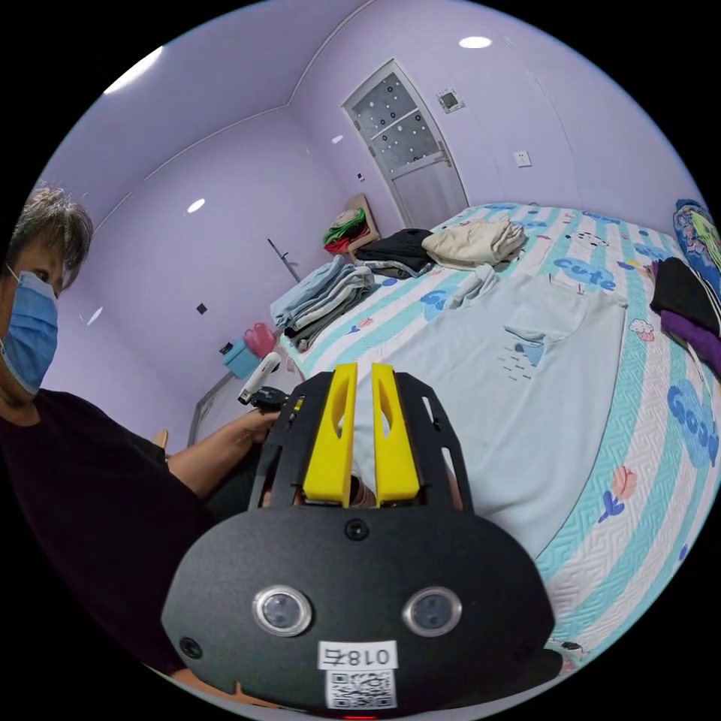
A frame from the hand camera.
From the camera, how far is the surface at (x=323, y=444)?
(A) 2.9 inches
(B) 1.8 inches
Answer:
A
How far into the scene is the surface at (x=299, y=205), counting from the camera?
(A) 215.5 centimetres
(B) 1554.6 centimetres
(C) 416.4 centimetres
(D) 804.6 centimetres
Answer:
A
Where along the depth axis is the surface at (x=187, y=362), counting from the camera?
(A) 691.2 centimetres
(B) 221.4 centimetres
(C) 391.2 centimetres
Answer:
B
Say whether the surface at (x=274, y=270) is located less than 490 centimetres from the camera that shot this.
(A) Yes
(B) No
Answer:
A
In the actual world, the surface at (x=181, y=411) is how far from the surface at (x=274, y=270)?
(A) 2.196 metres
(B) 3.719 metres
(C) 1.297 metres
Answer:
A
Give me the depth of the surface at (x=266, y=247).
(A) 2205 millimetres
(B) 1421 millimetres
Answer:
A
